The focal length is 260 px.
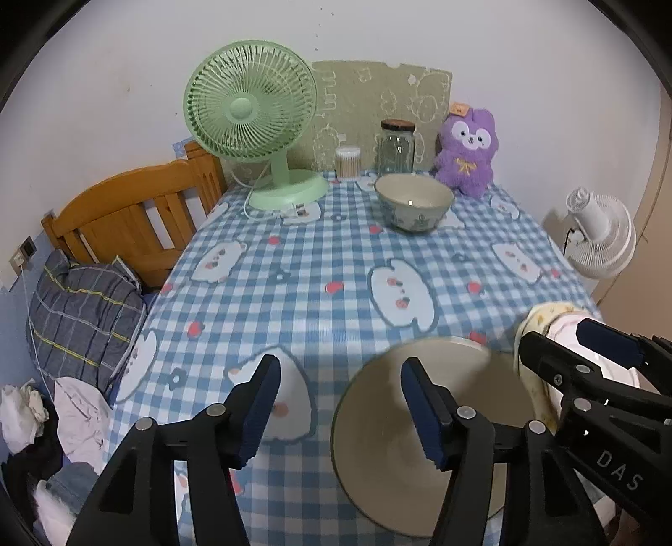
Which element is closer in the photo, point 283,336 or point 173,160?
point 283,336

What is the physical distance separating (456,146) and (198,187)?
0.619 m

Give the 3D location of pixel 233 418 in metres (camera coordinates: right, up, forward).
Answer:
(-0.033, -0.039, 0.070)

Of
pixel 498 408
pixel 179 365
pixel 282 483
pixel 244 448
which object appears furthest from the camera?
pixel 179 365

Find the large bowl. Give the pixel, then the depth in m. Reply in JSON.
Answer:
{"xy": [403, 458], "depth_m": 0.130}

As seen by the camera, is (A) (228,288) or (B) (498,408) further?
(A) (228,288)

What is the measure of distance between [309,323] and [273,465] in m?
0.157

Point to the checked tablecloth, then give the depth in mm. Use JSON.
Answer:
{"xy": [319, 261], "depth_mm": 357}

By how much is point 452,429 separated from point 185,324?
31.8 centimetres

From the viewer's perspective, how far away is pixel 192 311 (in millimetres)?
300

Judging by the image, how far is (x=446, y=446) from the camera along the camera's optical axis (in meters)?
0.063

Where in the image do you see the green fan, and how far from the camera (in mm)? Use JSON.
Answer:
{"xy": [252, 114], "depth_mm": 292}

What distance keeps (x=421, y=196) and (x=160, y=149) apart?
25.53 inches

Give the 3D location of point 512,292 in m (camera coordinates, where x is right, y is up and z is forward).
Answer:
(0.241, 0.001, 0.301)

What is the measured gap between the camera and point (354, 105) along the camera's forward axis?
46.3 centimetres

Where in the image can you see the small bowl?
(414, 202)

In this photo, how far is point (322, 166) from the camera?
57.8 centimetres

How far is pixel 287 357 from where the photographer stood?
25.7 cm

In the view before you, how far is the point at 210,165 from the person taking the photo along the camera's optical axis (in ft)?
1.676

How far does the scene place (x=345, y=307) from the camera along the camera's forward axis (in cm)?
29.9

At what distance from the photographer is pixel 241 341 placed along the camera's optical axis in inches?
10.66

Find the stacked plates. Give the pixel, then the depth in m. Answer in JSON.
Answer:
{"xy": [542, 319], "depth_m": 0.222}
